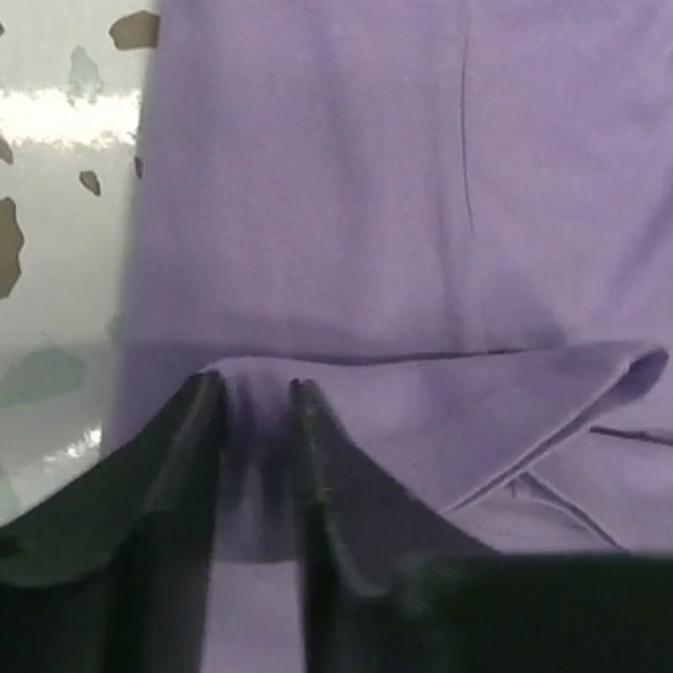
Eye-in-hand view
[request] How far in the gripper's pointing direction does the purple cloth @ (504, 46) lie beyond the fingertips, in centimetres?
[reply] Estimated 9.6 centimetres.
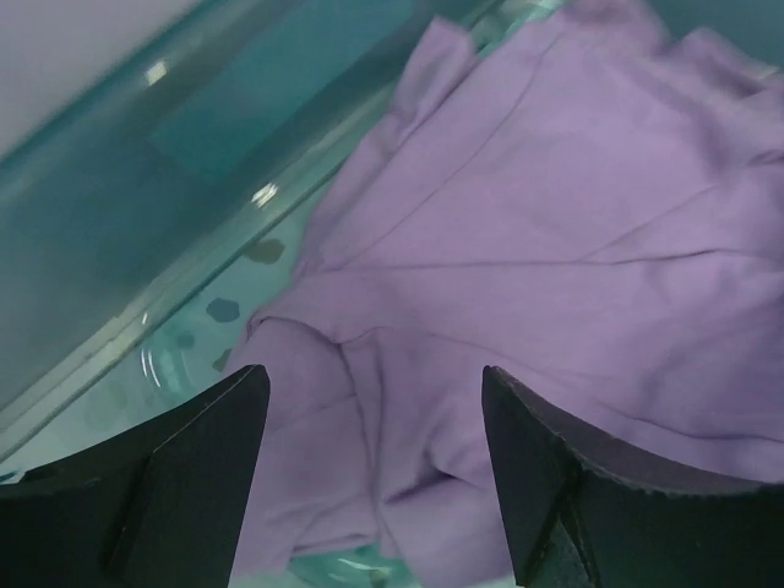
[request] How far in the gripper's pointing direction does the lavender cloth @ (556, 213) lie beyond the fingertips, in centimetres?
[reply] Estimated 10.7 centimetres.
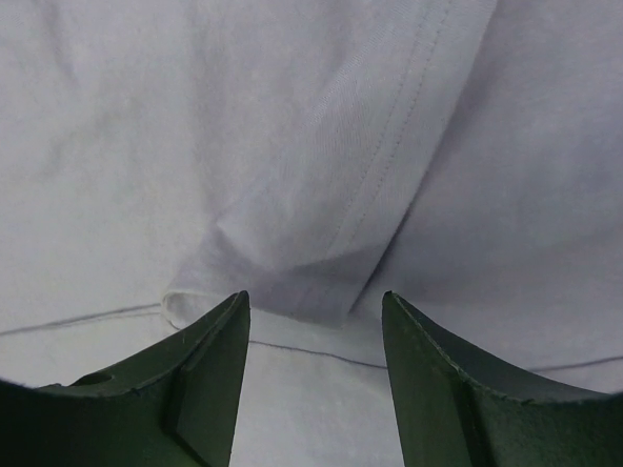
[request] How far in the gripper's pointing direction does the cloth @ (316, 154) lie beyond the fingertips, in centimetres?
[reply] Estimated 4.6 centimetres.
